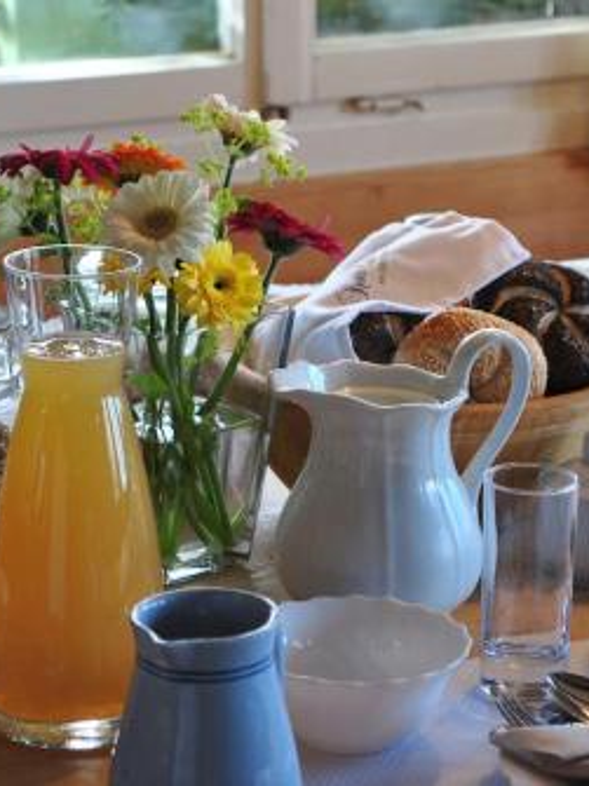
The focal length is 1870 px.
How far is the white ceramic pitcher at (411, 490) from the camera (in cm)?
112.7
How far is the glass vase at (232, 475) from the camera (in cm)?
121.5
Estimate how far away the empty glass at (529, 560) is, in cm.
109.6
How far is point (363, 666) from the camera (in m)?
1.043
